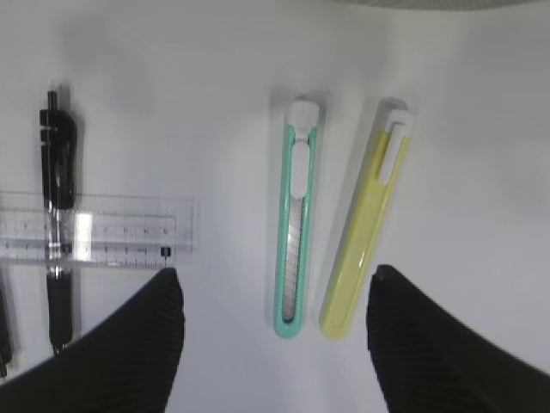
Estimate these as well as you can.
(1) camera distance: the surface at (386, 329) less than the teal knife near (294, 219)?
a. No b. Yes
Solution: b. Yes
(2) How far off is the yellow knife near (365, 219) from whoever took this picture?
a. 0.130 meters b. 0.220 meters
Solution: b. 0.220 meters
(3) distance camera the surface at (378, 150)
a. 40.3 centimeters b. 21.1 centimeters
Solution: b. 21.1 centimeters
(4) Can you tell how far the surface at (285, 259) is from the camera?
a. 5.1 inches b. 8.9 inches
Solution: b. 8.9 inches
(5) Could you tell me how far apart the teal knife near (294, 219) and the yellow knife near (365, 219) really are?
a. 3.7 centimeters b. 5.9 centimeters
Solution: a. 3.7 centimeters
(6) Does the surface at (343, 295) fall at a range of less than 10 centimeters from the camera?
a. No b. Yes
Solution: a. No
